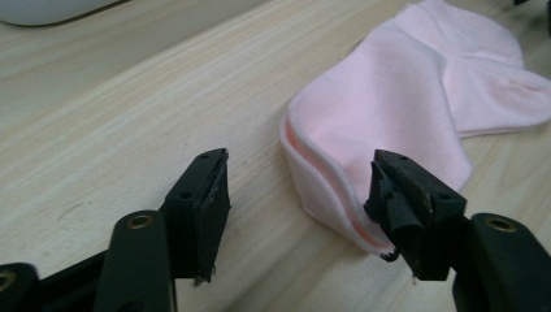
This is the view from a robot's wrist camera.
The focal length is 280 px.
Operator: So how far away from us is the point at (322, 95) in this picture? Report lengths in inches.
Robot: 5 inches
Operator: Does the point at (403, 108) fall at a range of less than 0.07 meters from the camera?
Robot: No
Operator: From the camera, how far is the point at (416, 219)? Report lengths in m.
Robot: 0.07 meters
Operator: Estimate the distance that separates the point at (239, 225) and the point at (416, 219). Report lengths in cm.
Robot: 7 centimeters
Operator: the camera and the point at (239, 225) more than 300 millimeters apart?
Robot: No
